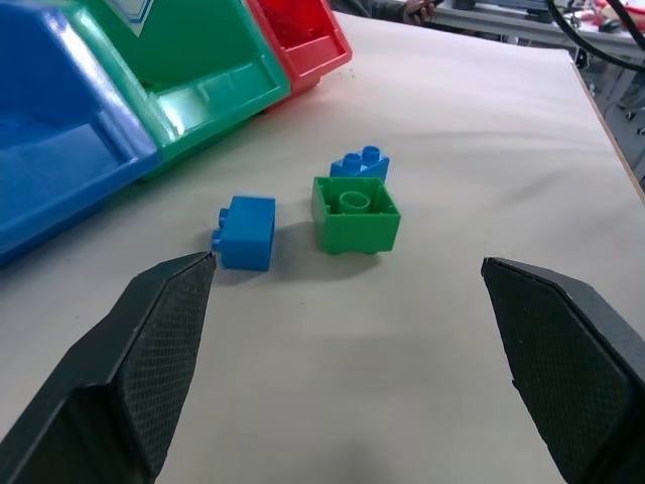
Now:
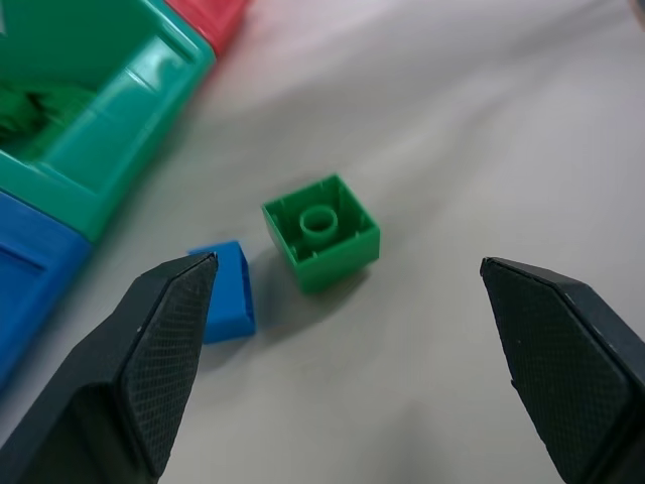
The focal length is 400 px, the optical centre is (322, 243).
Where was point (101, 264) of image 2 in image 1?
[149, 191]
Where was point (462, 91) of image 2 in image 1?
[481, 169]
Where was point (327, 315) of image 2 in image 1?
[334, 277]
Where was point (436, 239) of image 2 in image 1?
[441, 251]
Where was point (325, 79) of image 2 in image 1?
[372, 132]
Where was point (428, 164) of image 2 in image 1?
[444, 205]
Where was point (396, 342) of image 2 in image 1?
[391, 308]
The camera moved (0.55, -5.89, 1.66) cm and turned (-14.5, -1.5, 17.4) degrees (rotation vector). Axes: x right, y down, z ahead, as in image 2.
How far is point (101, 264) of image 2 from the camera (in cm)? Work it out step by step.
Match in image 1: (149, 191)
Lens distortion: small
With the camera's turn undone = (149, 191) rotated by (14.5, 1.5, -17.4) degrees = (129, 142)
Shift in y = 142 - 264 = -122 px
Pixels from centre = 142 - 243 = -101 px
Depth = (focal length · move down - pixels from centre · move ahead) / shift = (400 · (-5.89) - (-101) · 1.66) / (-122) = (-2356 - (-167.66)) / (-122) = -2188.34 / (-122) = 17.9 cm
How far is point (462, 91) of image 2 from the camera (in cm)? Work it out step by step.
Match in image 1: (481, 169)
Lens distortion: small
With the camera's turn undone = (481, 169) rotated by (14.5, 1.5, -17.4) degrees = (461, 4)
Shift in y = 4 - 91 = -87 px
Pixels from centre = 4 - 243 = -239 px
Depth = (focal length · move down - pixels from centre · move ahead) / shift = (400 · (-5.89) - (-239) · 1.66) / (-87) = (-2356 - (-396.74)) / (-87) = -1959.26 / (-87) = 22.5 cm
